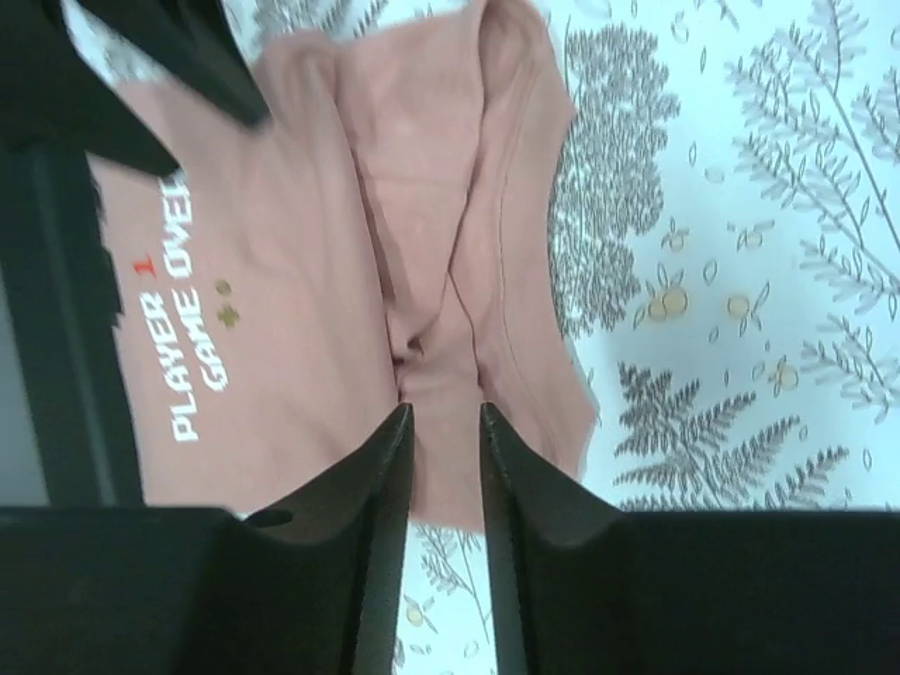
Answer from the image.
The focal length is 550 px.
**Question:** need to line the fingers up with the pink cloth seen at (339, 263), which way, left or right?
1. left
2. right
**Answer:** 1

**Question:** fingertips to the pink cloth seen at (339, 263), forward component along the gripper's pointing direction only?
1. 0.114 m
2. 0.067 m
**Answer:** 1

